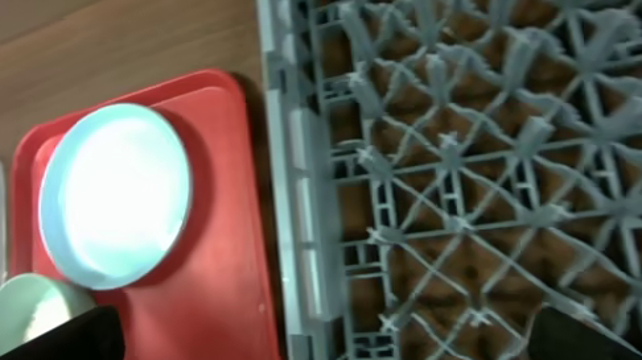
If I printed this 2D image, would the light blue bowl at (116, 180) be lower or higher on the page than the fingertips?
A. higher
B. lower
A.
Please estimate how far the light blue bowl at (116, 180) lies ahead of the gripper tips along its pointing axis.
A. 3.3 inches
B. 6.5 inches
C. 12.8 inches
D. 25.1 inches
C.
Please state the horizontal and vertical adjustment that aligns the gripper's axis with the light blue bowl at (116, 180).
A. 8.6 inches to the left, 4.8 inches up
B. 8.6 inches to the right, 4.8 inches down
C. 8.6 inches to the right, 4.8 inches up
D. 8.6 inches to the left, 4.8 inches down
D.
